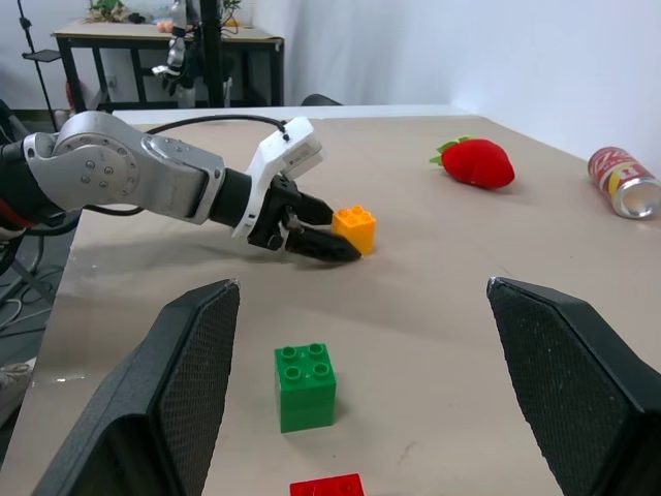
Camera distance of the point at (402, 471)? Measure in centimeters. 21.9 centimeters
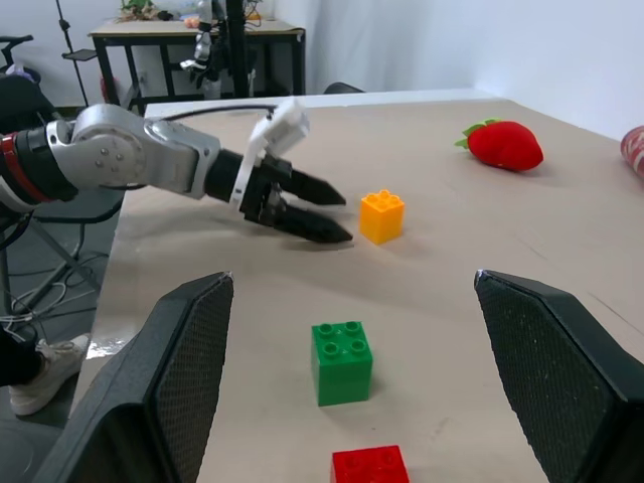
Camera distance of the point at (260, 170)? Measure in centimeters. 35.8 centimeters
